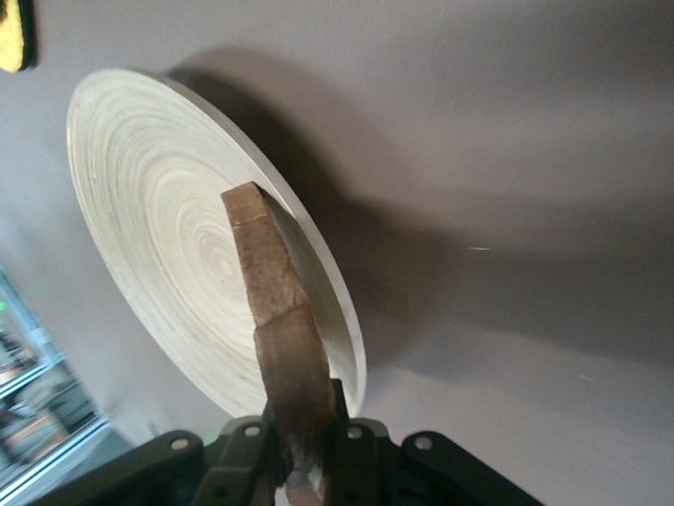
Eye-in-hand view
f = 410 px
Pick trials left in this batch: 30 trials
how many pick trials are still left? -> There are 30 trials left in this batch.
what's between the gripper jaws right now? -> A long brown block-like piece
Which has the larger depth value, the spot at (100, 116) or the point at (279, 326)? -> The spot at (100, 116) is further away.
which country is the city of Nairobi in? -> Nairobi is in Kenya.
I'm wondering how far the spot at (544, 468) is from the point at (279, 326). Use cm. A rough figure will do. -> Best guess: 19 centimetres.
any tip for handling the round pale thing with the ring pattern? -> Grip it gently by the rim and keep it level when lifting.
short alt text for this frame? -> Gripper with brown piece near round plate
